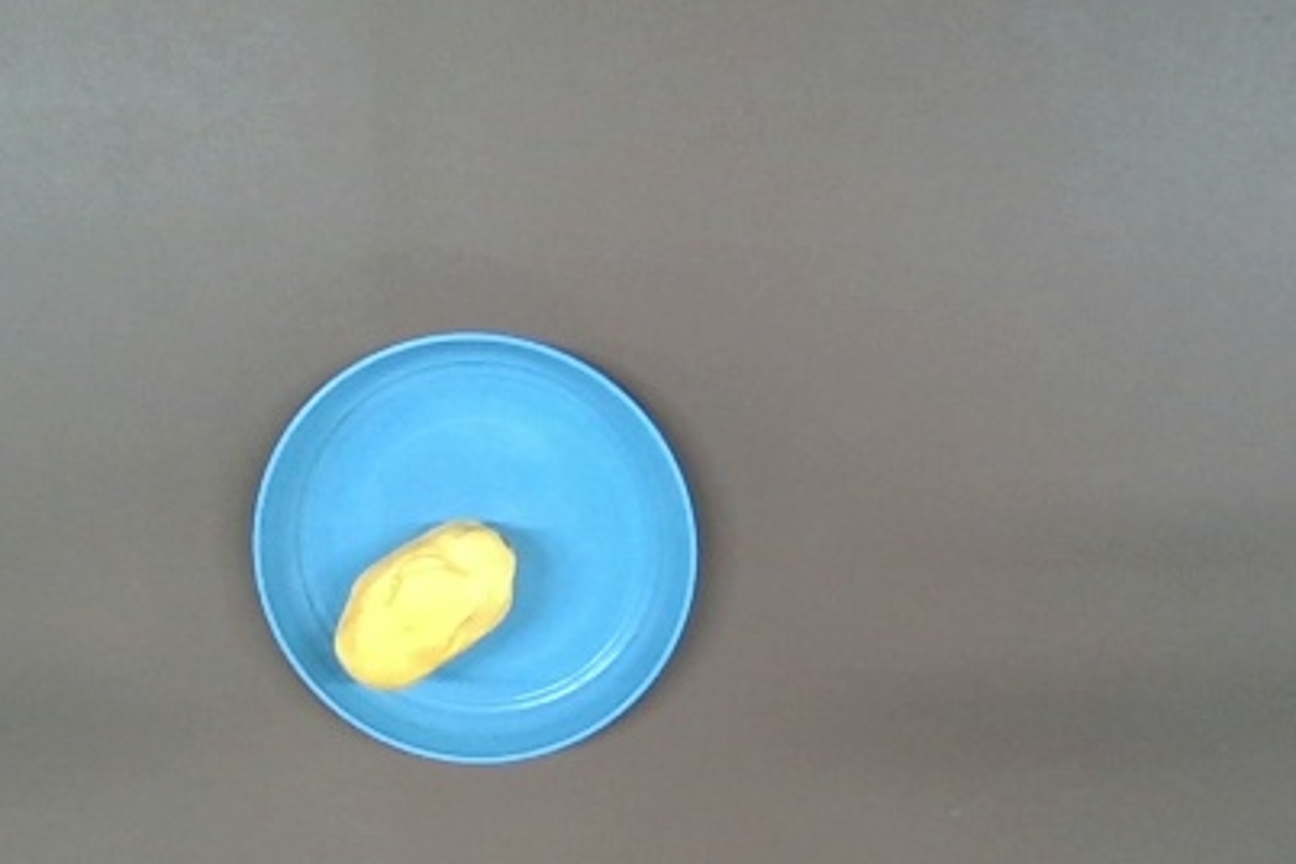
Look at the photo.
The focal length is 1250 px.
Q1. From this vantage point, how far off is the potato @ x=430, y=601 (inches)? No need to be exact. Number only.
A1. 21

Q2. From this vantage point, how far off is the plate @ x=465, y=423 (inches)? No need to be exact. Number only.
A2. 22

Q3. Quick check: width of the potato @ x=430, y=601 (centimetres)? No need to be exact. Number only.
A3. 5

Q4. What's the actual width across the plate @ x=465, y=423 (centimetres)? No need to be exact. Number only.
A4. 20

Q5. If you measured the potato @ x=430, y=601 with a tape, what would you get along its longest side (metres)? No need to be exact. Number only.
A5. 0.09

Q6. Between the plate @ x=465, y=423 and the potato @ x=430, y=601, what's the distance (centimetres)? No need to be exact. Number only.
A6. 9

